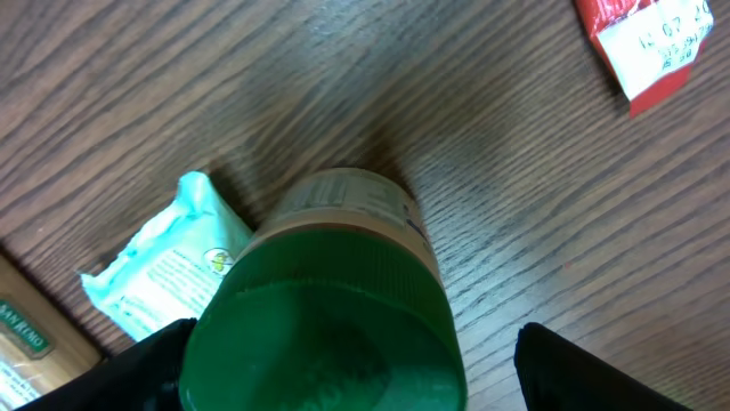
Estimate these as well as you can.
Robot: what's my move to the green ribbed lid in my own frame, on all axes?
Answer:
0.7 cm to the left, 1.6 cm up, 1.5 cm back
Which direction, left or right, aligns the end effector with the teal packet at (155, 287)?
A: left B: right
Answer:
A: left
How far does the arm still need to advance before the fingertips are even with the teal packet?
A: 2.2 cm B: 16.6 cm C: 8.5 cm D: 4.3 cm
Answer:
D: 4.3 cm
